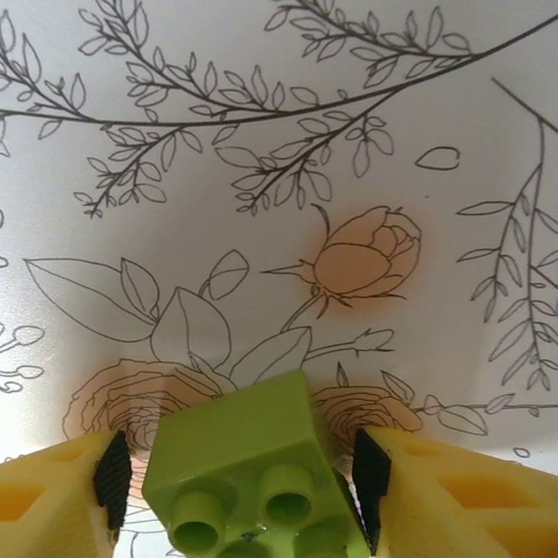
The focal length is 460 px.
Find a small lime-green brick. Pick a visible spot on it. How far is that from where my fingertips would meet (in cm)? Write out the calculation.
Where the fingertips would meet: pixel (242, 451), depth ≈ 9.3 cm
Small lime-green brick: pixel (245, 448), depth ≈ 7.8 cm
Forward = object depth - fingertip depth = 7.8 - 9.3 = -1.5 cm
Right of the fingertips ≈ 0.0 cm
Down from the fingertips ≈ -0.6 cm
Total distance = sqrt(forward^2 + right^2 + down^2) = sqrt((-1.5)^2 + 0.0^2 + (-0.6)^2) = 1.6 cm
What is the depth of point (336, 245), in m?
0.08
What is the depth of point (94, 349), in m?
0.09
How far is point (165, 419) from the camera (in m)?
0.09
